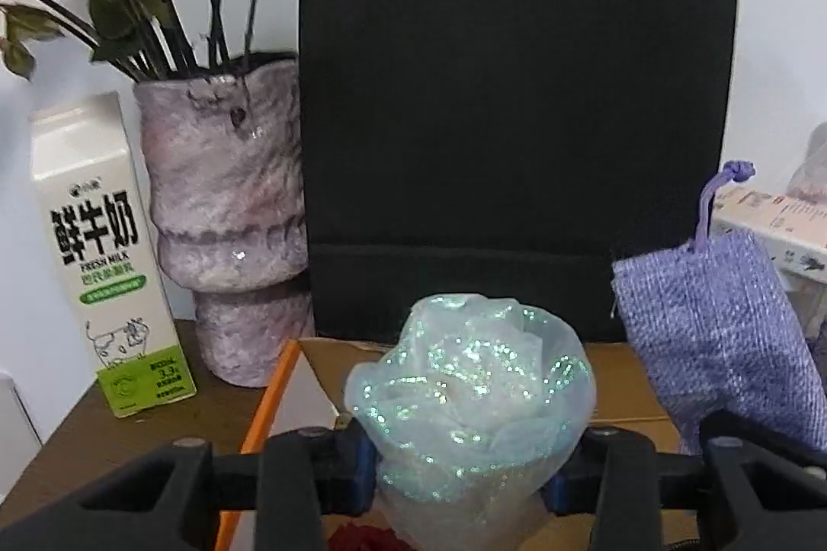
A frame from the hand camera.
> Left or right: which way does the iridescent plastic bag seen at x=473, y=411 travel to reach the milk carton seen at x=84, y=177 in this shot? Format: JSON
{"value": "left"}
> Is the gripper opening of 6cm too narrow to fit around the iridescent plastic bag seen at x=473, y=411? Format: JSON
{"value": false}
> With respect to the iridescent plastic bag seen at x=473, y=411, where is the milk carton seen at x=84, y=177 in depth from the camera: farther or closer? Format: JSON
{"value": "farther"}
> In the frame, which way do you look from the milk carton seen at x=84, y=177 to find the iridescent plastic bag seen at x=473, y=411: down or up? Format: JSON
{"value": "down"}
